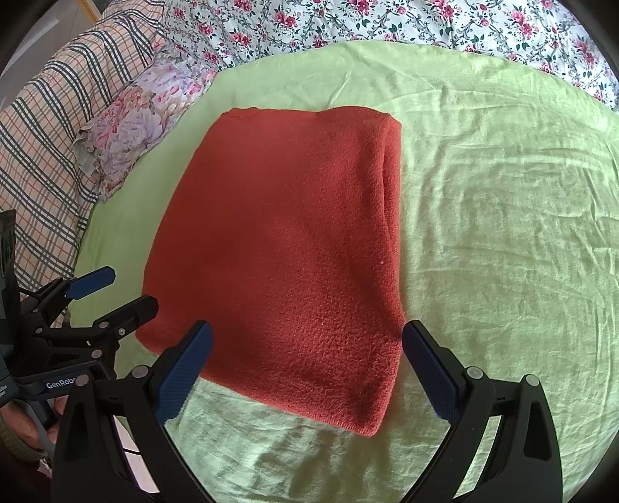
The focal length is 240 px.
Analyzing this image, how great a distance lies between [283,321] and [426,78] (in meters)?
0.349

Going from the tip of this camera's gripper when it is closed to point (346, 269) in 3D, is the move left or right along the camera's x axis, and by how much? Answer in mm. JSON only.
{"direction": "right", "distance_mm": 23}

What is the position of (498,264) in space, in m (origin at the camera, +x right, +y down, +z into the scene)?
(0.141, 0.007, 0.135)

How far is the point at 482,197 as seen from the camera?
0.165 m

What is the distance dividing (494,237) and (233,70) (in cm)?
61.4

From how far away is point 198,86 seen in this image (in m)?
0.460

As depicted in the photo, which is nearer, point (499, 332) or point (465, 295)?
point (499, 332)

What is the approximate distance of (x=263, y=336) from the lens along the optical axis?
14.5cm

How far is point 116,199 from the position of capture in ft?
1.361

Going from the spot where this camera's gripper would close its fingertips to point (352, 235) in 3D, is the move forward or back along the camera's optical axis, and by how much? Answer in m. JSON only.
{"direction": "forward", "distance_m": 0.022}

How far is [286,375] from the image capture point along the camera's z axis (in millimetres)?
132

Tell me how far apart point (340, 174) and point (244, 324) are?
129mm

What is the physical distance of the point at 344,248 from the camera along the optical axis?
0.149m

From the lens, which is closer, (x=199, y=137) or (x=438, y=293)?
(x=438, y=293)

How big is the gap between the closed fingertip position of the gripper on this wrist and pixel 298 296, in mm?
22

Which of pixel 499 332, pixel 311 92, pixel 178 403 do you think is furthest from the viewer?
pixel 311 92

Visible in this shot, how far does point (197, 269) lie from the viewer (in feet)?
0.580

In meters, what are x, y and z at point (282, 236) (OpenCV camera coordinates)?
(-0.017, -0.013, 0.163)

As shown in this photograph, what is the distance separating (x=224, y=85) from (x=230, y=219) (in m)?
0.454

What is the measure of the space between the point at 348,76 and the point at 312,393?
15.14 inches

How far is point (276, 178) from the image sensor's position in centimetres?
18.7

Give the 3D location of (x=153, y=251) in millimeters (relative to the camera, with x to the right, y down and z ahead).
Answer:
(-151, -4, 198)

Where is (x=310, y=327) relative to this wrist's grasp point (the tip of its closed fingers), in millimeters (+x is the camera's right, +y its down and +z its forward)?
(1, 7, 9)

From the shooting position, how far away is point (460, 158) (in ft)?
0.630

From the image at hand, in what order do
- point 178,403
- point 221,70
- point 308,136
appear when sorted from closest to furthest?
point 178,403
point 308,136
point 221,70

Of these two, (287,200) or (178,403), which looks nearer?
(178,403)

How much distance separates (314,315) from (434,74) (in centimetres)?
35.2
